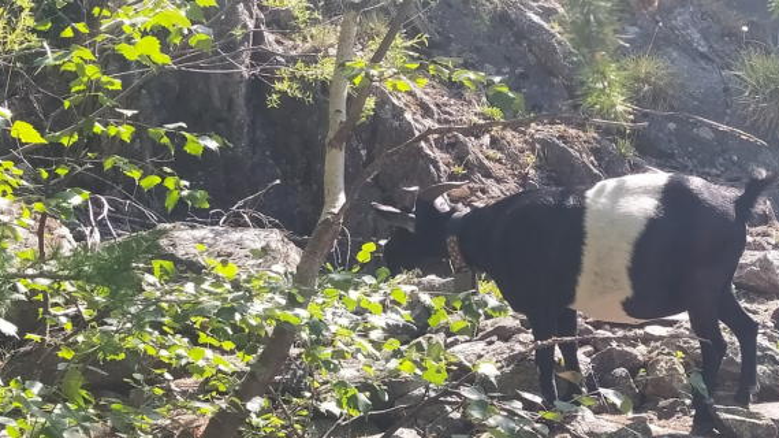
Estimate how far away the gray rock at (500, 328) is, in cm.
672.3
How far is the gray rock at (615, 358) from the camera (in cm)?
635.5
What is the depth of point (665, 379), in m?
6.234
